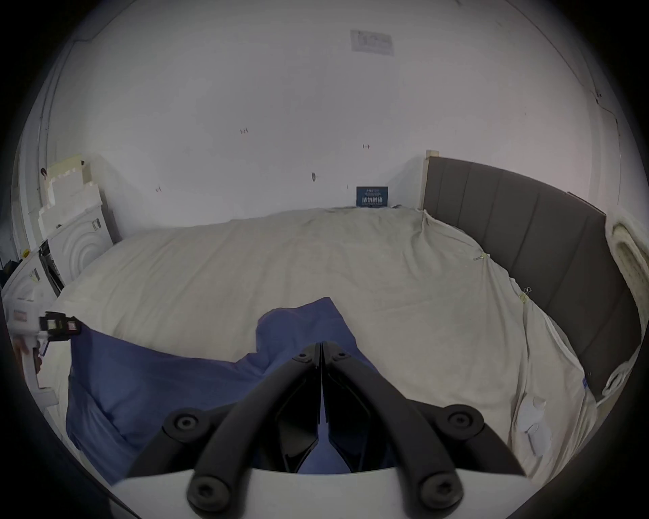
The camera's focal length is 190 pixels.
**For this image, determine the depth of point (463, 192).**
57.3 centimetres

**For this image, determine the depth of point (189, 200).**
91.7 centimetres

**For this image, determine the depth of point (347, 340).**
30.7 centimetres

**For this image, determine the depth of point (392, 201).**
100.4 centimetres

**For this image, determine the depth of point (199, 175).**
85.3 centimetres

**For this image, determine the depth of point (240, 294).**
42.0 centimetres

